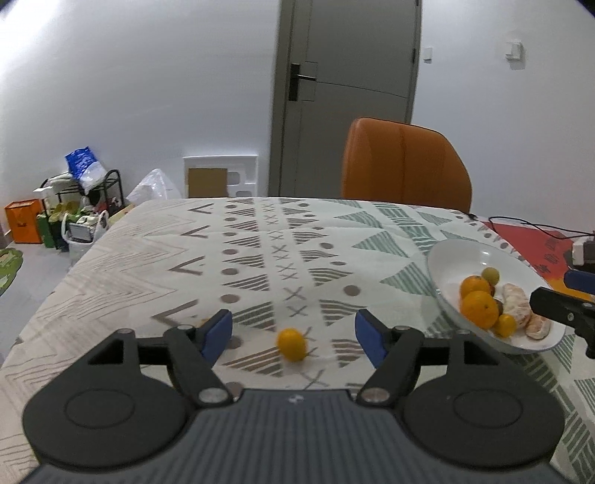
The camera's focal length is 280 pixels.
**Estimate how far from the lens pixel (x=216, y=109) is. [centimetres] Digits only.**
142.0

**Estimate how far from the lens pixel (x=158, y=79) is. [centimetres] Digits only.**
126.4

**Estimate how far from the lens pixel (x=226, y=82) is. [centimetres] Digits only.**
134.5

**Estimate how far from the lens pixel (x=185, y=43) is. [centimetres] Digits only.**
117.6

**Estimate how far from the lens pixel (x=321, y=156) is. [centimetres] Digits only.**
163.2

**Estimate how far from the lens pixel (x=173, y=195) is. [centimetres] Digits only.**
146.1

